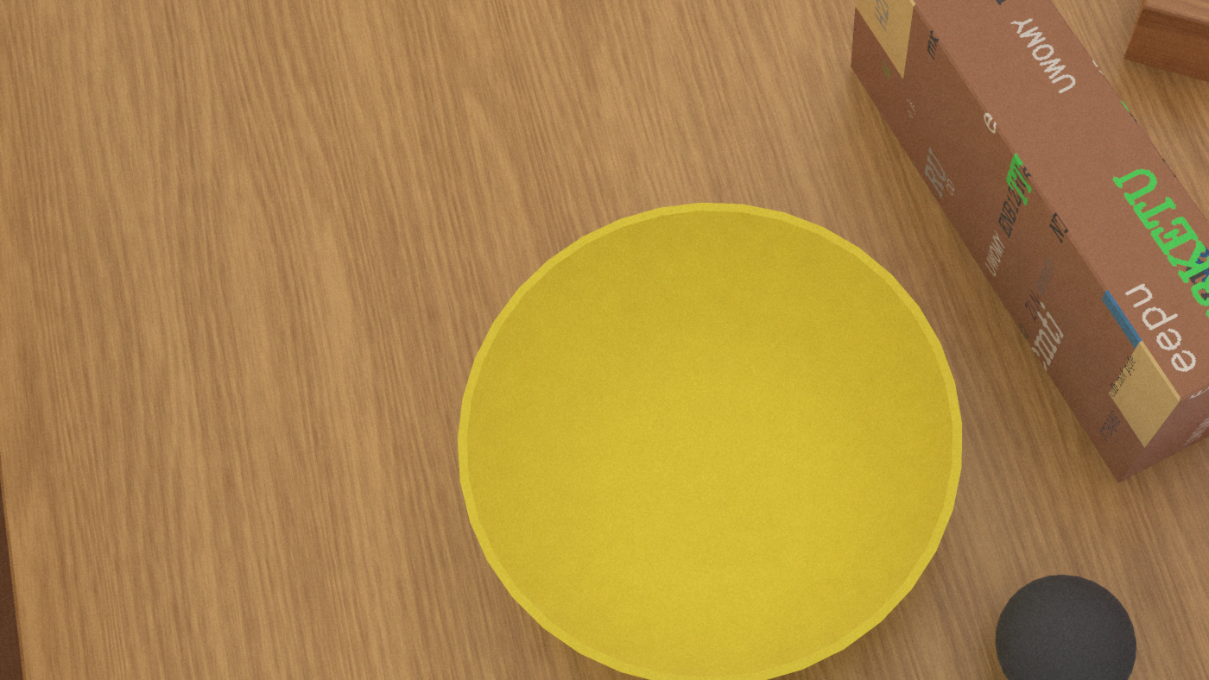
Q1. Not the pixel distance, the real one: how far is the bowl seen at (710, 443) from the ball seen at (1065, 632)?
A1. Estimated: 13.6 centimetres.

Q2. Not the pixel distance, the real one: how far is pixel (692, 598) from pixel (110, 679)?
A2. Estimated: 20.4 centimetres.

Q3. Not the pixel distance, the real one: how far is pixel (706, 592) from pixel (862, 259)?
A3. Estimated: 12.3 centimetres.

